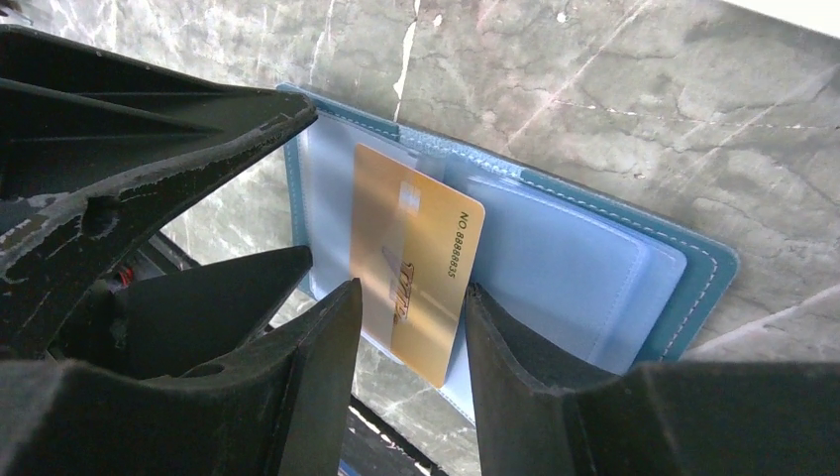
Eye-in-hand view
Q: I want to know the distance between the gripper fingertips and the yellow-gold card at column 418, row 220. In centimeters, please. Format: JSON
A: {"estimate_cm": 2.4}
